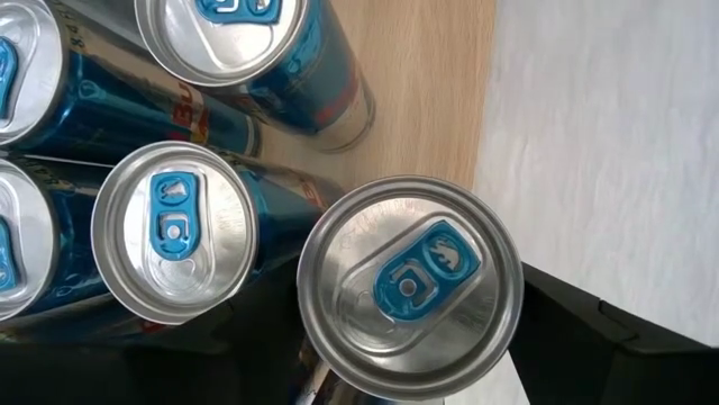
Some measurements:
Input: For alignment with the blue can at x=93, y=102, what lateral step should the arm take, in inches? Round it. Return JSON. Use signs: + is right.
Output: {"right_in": -4}
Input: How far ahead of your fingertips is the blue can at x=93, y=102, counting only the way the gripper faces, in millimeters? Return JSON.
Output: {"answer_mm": 16}
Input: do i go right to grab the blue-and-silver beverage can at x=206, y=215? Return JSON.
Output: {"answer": false}
